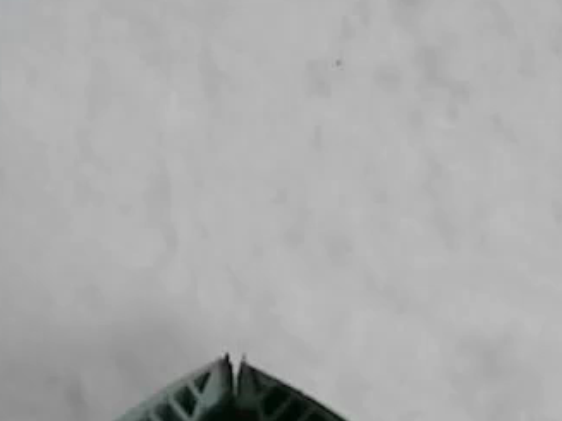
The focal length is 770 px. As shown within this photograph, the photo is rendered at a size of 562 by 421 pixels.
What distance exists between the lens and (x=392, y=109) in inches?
7.60

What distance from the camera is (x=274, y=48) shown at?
19.5 centimetres

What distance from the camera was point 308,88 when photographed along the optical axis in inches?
7.63

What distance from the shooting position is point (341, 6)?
7.77 inches

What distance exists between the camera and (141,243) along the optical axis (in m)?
0.186
